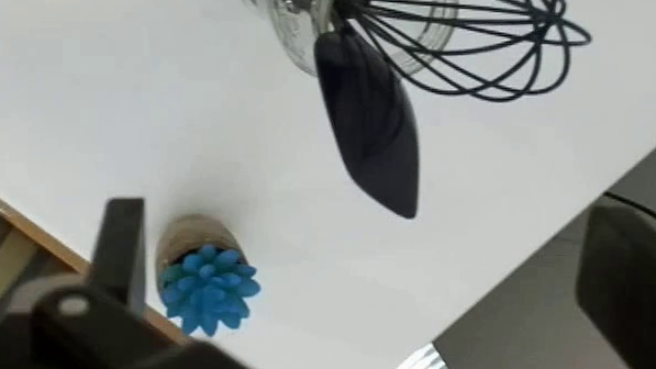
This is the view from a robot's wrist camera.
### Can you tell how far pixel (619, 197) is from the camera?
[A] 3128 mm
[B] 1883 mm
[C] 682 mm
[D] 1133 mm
D

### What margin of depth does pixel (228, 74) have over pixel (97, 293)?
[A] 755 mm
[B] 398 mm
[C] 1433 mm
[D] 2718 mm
B

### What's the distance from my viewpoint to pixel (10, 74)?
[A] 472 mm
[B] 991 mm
A

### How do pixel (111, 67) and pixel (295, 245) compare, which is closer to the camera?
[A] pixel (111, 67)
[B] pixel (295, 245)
A

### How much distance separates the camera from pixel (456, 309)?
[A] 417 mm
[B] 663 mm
B

